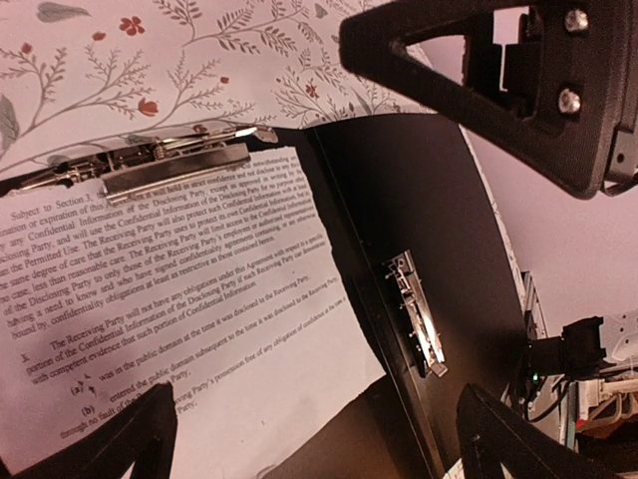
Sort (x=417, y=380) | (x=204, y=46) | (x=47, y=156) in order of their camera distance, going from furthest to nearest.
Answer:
1. (x=417, y=380)
2. (x=204, y=46)
3. (x=47, y=156)

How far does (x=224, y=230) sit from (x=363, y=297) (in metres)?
0.105

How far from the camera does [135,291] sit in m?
0.118

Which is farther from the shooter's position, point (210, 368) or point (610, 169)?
point (210, 368)

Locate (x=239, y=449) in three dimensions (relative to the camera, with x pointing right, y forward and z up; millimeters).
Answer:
(-35, 131, -97)

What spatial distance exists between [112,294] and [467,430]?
13.0cm

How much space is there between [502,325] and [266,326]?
30.8 cm

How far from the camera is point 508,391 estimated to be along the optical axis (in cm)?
37.6

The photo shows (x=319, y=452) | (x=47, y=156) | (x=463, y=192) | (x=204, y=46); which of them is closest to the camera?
(x=47, y=156)

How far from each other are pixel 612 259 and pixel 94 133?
2.523 feet

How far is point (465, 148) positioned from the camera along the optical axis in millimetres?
375

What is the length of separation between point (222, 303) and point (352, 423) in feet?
0.365

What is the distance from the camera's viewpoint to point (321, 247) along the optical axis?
0.635ft

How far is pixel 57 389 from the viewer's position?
87 mm

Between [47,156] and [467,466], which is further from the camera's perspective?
[47,156]

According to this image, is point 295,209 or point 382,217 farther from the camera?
point 382,217

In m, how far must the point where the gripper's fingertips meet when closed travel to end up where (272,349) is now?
0.066

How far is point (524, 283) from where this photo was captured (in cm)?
57.5

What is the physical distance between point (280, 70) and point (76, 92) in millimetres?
149

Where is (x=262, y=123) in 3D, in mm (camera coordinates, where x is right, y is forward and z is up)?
(-34, 206, 71)

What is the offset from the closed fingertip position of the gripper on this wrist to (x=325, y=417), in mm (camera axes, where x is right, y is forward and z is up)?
(5, 75, -48)

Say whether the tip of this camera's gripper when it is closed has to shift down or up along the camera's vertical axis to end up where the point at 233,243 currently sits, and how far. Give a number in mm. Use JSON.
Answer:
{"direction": "up", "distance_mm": 48}

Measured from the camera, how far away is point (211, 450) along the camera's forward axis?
0.123 m

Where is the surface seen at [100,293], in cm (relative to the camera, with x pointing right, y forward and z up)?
(-8.0, 10.7, -2.2)

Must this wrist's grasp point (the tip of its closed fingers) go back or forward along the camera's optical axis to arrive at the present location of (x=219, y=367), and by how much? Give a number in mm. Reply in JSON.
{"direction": "forward", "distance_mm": 42}

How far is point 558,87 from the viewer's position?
0.218ft

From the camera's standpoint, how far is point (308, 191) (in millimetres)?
194
